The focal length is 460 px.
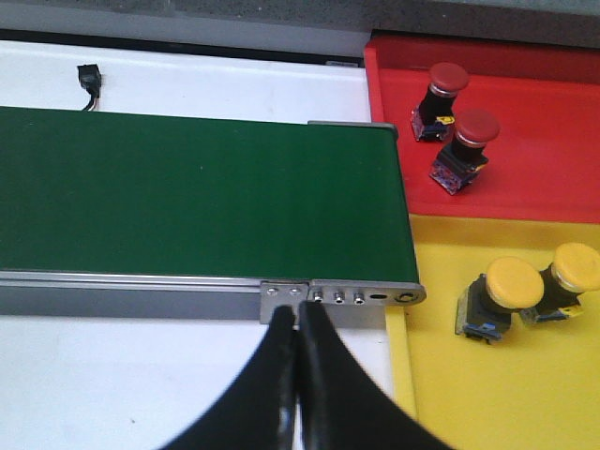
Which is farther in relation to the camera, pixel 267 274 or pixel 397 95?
pixel 397 95

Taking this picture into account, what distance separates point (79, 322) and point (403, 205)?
0.862ft

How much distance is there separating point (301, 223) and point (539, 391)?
0.707ft

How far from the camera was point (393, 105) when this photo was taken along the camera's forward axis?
521 mm

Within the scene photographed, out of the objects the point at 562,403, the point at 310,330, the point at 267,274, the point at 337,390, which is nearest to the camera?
the point at 337,390

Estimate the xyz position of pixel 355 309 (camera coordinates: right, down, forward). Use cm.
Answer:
(4.6, 7.5, 36.4)

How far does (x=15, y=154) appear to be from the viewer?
0.35m

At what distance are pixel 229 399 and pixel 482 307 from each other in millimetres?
304

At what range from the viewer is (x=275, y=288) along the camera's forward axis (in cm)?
31.3

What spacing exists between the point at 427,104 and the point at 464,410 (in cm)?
27.8

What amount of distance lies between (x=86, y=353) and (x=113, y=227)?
99mm

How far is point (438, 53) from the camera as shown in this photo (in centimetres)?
53.5

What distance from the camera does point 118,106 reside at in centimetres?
48.9

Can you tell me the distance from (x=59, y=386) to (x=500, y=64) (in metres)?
0.55

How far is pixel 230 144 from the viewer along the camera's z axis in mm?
375

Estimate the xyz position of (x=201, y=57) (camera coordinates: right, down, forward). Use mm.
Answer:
(-113, -184, 545)

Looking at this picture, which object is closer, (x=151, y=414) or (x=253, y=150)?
(x=151, y=414)

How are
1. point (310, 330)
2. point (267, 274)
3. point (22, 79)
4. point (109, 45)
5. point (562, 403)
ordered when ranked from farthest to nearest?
point (109, 45) > point (22, 79) > point (562, 403) > point (267, 274) > point (310, 330)

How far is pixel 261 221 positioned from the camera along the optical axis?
335 millimetres

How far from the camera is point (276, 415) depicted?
6.9cm

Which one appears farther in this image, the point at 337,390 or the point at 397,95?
the point at 397,95

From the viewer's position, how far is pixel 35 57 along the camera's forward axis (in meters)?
0.53

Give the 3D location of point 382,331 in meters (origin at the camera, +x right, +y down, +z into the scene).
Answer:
(0.068, 0.093, 0.365)
